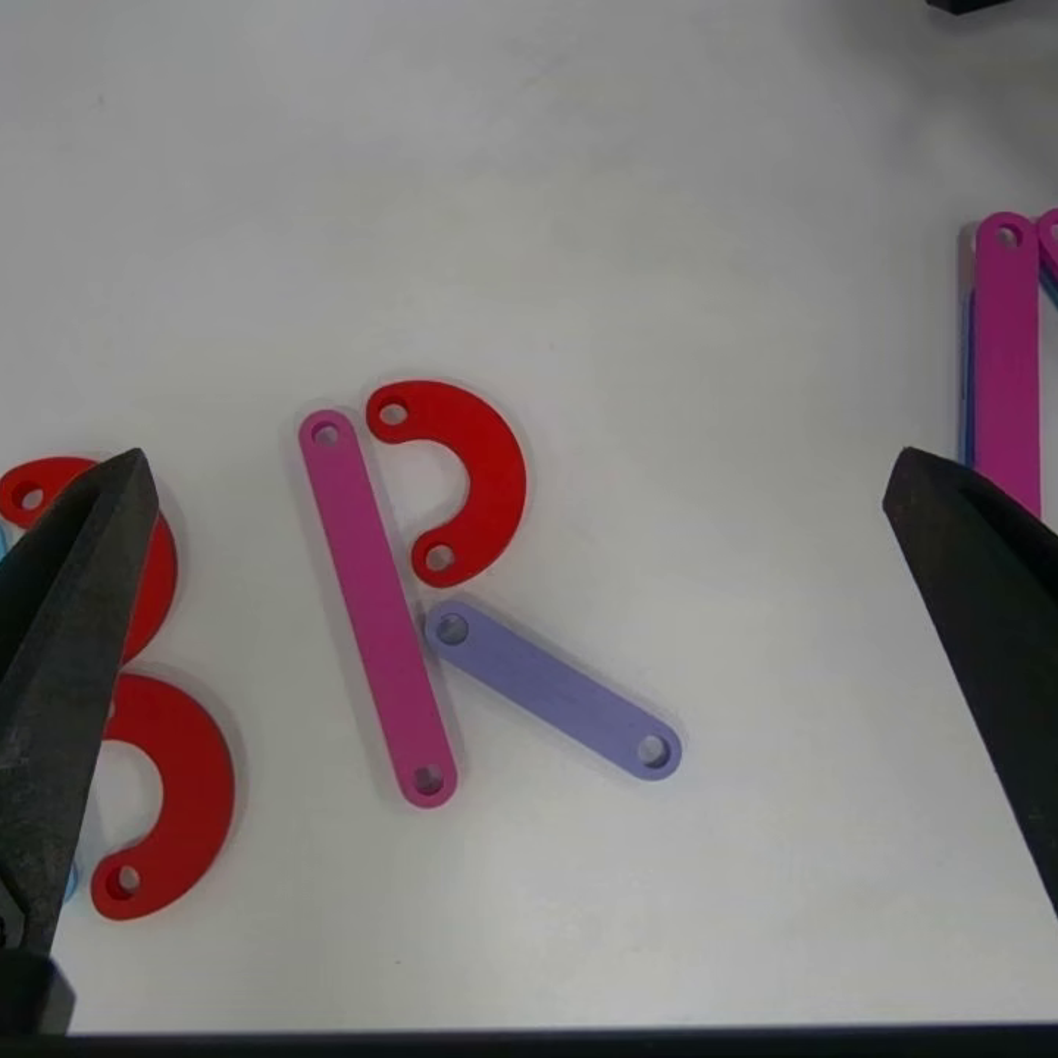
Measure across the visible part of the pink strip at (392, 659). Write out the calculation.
Actual size ≈ 13.1 cm
Edge pixels: (321, 412), (435, 806)
Apparent size = √((435 − 321)² + (806 − 412)²) = 410 px
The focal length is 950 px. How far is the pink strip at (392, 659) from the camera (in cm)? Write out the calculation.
Distance = focal length × actual size / apparent size = 950 × 13.1 / 410 = 30.4 cm
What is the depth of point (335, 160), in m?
0.341
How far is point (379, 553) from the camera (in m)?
0.300
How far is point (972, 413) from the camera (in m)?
0.310
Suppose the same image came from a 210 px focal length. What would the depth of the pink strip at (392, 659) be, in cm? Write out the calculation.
Distance = focal length × actual size / apparent size = 210 × 13.1 / 410 = 6.7 cm
